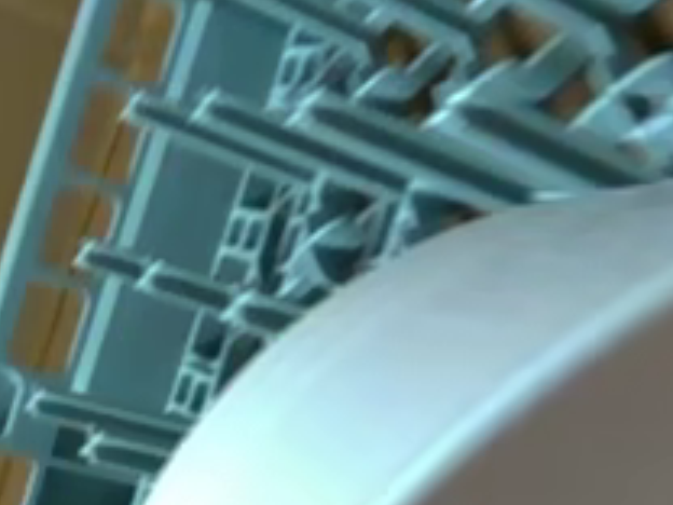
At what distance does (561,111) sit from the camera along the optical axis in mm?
324

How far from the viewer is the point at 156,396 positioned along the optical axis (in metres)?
0.42

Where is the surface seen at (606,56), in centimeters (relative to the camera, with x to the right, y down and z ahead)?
(6.7, -5.0, 30.1)

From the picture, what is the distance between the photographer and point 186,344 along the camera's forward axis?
0.43 m

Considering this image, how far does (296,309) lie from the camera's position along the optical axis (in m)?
0.37

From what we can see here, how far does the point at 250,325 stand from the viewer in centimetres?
38.4

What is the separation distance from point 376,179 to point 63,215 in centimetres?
12.8

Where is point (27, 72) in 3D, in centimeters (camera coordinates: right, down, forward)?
(-16.9, -10.0, 56.7)

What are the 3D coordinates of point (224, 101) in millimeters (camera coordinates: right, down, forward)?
(-33, -43, 311)

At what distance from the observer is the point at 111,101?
40.5 cm

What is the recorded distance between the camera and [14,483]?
1.338 ft

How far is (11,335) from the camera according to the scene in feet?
1.29

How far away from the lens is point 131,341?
0.41 meters

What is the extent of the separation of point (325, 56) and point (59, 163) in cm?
10.7
